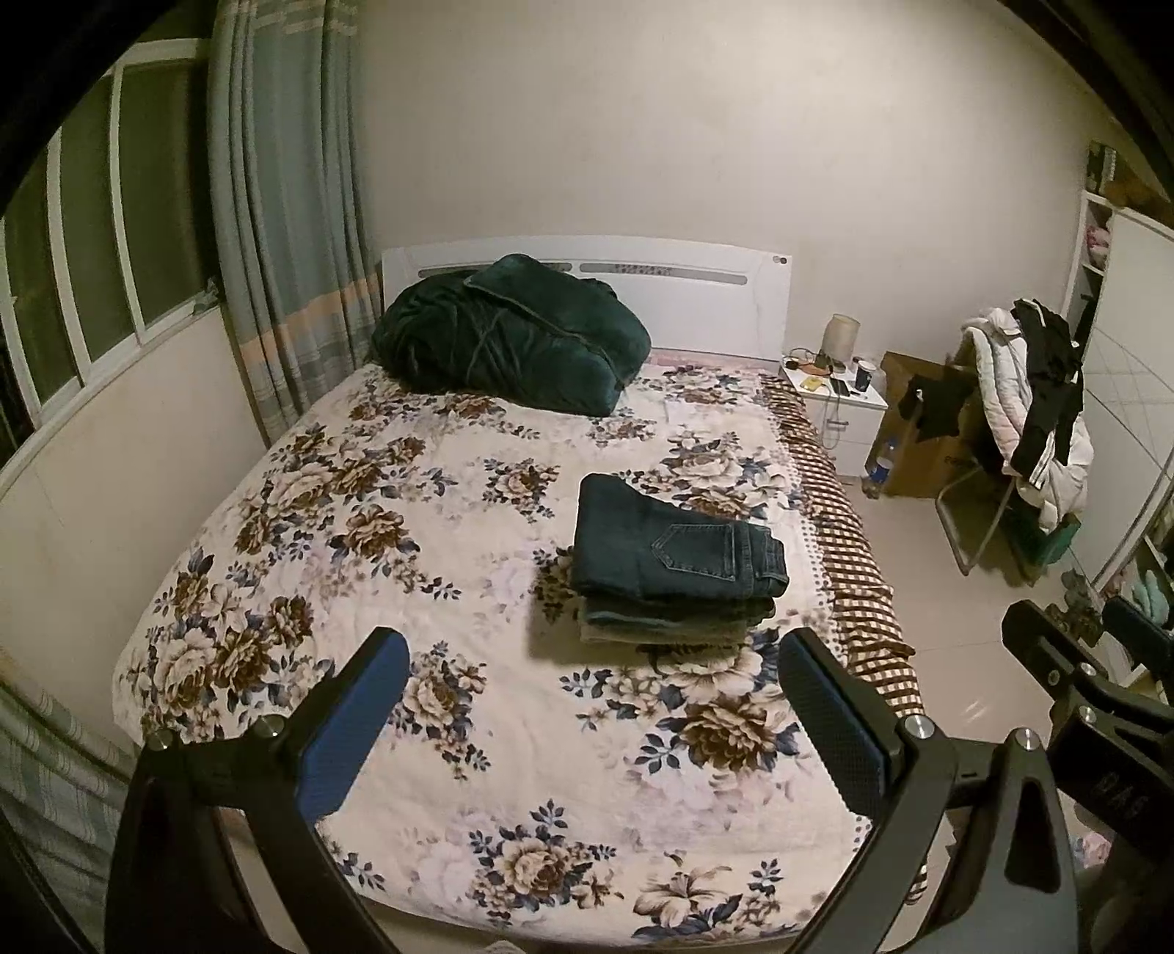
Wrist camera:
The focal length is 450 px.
- Report the depth value at the floral bedspread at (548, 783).
A. 99.5 cm
B. 33.6 cm
C. 171.4 cm
D. 57.8 cm
- D. 57.8 cm
- Compute the depth of the nightstand in camera coordinates.
A. 167.7 cm
B. 84.3 cm
C. 333.6 cm
D. 663.7 cm
- A. 167.7 cm
- Length of the back pocket (longest side)?
A. 22.4 cm
B. 12.6 cm
- B. 12.6 cm
